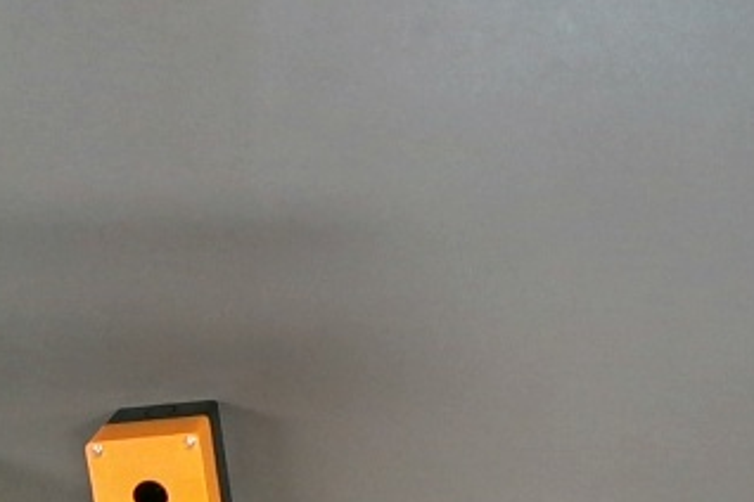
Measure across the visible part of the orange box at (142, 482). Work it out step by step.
Physical size ≈ 8.5 cm
Endpoints: (93, 490), (227, 471)
Apparent size = √((227 − 93)² + (490 − 471)²) = 135 px
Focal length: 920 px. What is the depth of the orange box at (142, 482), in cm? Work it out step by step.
Distance = focal length × physical size ÷ apparent size = 920 × 8.5 ÷ 135 = 57.9 cm
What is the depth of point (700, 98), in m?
0.589
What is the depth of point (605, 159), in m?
0.596
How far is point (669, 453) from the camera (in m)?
0.627
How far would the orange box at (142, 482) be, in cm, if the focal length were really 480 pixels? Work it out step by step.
Distance = focal length × physical size ÷ apparent size = 480 × 8.5 ÷ 135 = 30.2 cm
